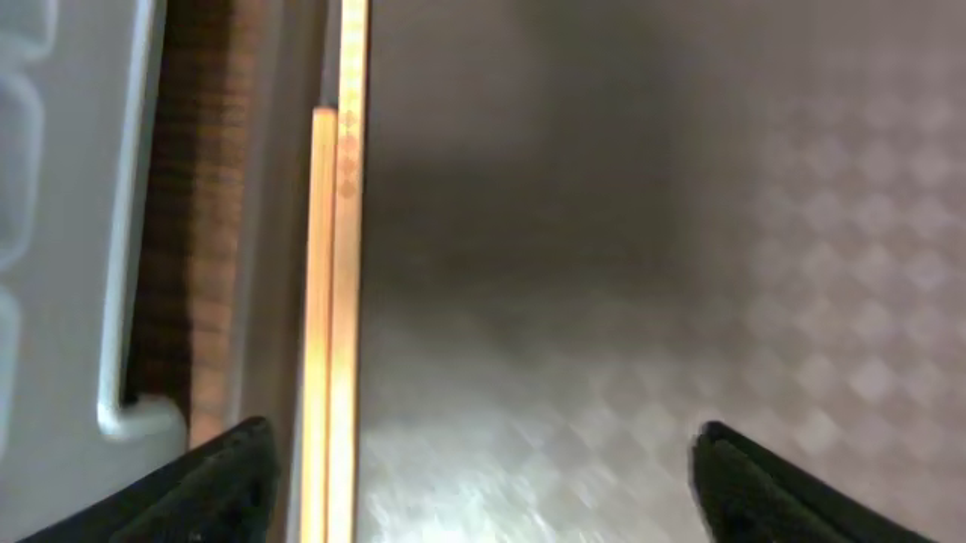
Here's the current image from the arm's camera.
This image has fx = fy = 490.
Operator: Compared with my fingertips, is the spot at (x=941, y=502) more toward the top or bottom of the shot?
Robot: Bottom.
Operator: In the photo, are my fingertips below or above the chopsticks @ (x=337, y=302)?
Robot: Below.
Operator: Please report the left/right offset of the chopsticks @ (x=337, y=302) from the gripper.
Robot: 4.5 cm left.
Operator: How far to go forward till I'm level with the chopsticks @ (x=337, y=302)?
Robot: Approx. 5.8 cm.
